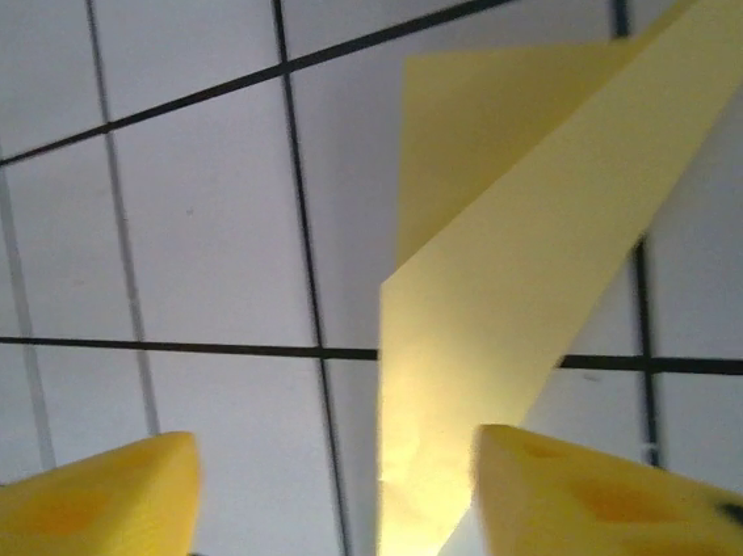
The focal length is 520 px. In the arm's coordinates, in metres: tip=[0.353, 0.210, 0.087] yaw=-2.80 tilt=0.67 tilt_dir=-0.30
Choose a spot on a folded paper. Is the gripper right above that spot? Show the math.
Folded paper: pixel (520, 286)
Going straight down, the gripper lands at: (466, 358)
Offset right in the image ≈ 0.016 m
Offset up in the image ≈ 0.023 m
Image right, in the arm's axes = (cos(yaw), sin(yaw)) = (cos(-2.80), sin(-2.80)) = (-0.942, -0.335)
Image up, in the arm's axes = (-sin(yaw), cos(yaw)) = (0.335, -0.942)
Move = offset right * image right + offset up * image up = 0.016 * (-0.942, -0.335) + 0.023 * (0.335, -0.942) = (-0.007, -0.027) m
New position = tip + move = (0.353, 0.210) + (-0.007, -0.027) = (0.346, 0.183) m
Length of the move = sqrt((-0.007)^2 + (-0.027)^2) = 0.028 m
Lined up (within 0.02 m)? 0.028 >= 0.02, so no
